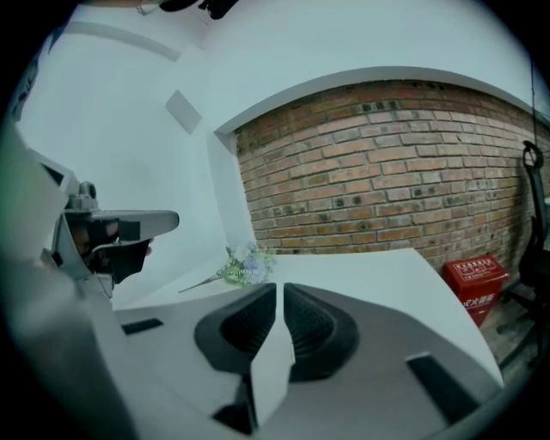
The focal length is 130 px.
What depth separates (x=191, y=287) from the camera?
349 mm

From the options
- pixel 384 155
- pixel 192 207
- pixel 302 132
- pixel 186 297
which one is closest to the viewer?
pixel 186 297

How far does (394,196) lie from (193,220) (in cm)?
97.4

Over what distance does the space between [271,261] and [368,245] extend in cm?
45.9

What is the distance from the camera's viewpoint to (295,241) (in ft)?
2.242

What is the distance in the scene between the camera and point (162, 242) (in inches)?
18.09

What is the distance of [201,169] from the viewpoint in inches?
23.52

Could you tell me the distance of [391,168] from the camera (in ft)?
1.409

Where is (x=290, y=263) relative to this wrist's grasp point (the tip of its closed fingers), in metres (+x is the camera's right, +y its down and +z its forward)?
(0.049, 0.095, 0.309)

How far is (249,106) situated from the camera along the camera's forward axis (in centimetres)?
47.6

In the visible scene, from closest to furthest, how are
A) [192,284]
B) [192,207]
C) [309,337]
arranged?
[309,337], [192,284], [192,207]

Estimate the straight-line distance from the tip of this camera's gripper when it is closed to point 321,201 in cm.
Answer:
54.2

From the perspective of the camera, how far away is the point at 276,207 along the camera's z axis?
692mm

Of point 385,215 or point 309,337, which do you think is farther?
point 385,215

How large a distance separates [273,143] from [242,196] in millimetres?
350

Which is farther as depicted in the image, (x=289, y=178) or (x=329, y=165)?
(x=289, y=178)

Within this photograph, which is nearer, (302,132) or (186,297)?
(186,297)

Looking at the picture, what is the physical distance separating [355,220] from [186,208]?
82.7 centimetres

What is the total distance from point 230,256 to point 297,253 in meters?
0.441

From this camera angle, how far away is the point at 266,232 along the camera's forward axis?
0.748 meters

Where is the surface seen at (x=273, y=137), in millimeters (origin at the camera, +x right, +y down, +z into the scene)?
(-24, -428, 618)

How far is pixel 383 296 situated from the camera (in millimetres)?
190

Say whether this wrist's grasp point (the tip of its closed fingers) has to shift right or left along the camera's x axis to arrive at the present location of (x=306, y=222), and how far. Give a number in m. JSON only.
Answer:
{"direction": "right", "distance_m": 0.147}

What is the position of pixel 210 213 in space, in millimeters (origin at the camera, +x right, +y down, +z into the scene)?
(-354, -28, 627)

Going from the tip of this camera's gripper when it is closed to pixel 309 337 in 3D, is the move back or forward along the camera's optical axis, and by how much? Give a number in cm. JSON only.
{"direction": "back", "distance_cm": 4.1}

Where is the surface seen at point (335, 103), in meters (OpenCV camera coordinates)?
(0.268, -0.541, 0.457)

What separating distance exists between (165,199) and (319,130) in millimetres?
791
